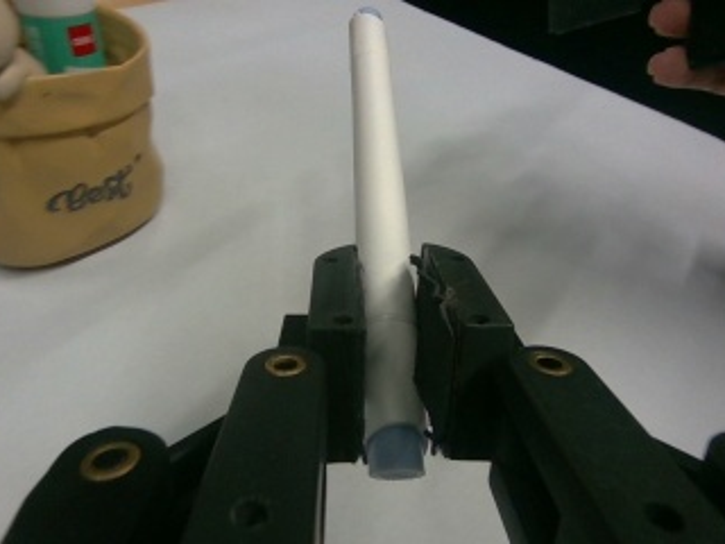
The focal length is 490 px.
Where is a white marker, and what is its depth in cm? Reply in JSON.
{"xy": [377, 171], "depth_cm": 10.5}
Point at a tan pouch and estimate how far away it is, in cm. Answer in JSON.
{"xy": [32, 159], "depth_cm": 16.2}
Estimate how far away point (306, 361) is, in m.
0.069
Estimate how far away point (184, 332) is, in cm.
18.8
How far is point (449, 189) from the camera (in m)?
0.290
